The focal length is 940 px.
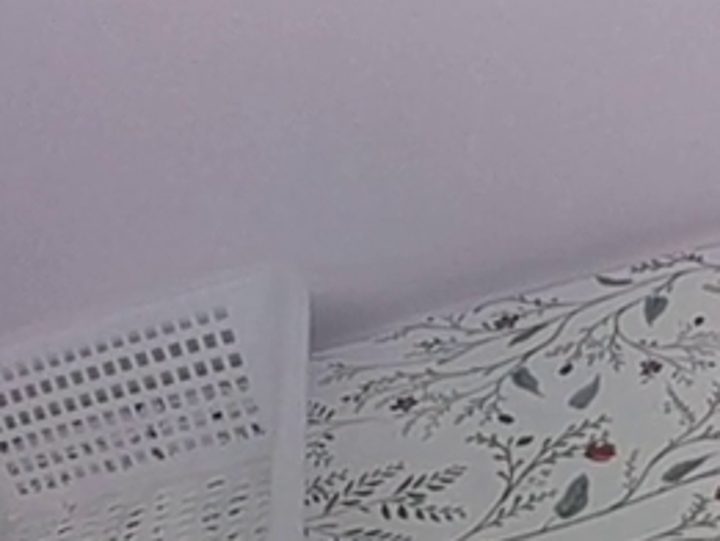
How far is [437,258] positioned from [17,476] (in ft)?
0.993

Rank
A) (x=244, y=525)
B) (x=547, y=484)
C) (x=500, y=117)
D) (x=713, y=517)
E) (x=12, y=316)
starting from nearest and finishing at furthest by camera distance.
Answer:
(x=713, y=517) → (x=547, y=484) → (x=244, y=525) → (x=500, y=117) → (x=12, y=316)

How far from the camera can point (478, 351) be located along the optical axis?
565mm

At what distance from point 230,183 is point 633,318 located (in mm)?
264

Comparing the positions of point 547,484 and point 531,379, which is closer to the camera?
point 547,484

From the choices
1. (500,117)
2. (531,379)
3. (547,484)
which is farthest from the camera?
(500,117)

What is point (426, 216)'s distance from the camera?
2.011ft

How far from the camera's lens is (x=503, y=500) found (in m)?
0.443

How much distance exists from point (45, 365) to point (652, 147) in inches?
15.84

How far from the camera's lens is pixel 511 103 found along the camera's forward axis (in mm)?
581

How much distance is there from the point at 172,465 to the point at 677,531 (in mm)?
291

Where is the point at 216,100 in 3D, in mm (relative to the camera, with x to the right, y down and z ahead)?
(-89, -104, 571)

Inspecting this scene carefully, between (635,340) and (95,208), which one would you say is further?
(95,208)

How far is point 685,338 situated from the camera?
0.517 meters

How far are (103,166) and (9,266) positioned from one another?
0.098 metres

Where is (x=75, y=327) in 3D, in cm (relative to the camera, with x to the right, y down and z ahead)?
(-16.0, 2.8, 51.3)

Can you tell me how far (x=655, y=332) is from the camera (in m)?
0.532

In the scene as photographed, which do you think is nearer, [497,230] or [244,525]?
[244,525]

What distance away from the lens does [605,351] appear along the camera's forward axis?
0.529 m

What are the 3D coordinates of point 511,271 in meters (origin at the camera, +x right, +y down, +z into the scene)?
(0.102, 0.001, 0.631)

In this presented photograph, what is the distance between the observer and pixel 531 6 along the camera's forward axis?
55.4cm

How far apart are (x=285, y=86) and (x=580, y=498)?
30.2 centimetres

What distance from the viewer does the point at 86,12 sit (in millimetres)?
542
